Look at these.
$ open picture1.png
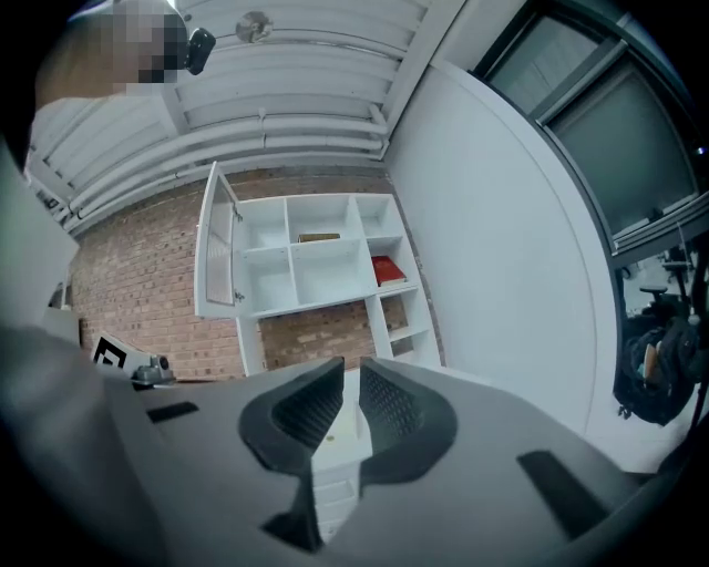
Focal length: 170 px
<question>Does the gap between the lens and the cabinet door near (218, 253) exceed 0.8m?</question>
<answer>nope</answer>
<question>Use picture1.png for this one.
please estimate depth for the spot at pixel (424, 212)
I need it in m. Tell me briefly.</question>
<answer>Roughly 1.195m from the viewpoint.</answer>
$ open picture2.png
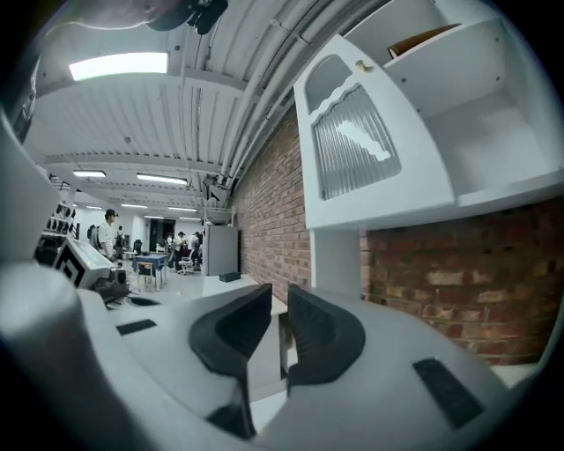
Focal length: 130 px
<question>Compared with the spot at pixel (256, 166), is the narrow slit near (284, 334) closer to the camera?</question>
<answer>yep</answer>
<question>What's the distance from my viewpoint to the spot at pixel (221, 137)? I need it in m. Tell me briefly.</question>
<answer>The depth is 1.919m.</answer>
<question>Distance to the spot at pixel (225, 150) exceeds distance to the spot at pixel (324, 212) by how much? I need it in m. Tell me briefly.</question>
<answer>1.959m, approximately.</answer>
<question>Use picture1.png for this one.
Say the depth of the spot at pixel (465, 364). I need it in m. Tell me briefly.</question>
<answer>That's 0.958m.</answer>
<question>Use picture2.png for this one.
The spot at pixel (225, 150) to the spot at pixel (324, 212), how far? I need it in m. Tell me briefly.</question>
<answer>The distance is about 2.637m.</answer>
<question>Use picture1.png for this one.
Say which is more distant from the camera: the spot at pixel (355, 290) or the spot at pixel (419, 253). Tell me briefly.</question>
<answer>the spot at pixel (419, 253)</answer>
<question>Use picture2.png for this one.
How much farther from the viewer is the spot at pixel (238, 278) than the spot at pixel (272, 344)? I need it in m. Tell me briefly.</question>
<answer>Estimated 0.800m.</answer>
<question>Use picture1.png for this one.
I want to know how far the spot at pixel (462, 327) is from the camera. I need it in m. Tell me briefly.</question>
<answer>Somewhere near 0.987m.</answer>
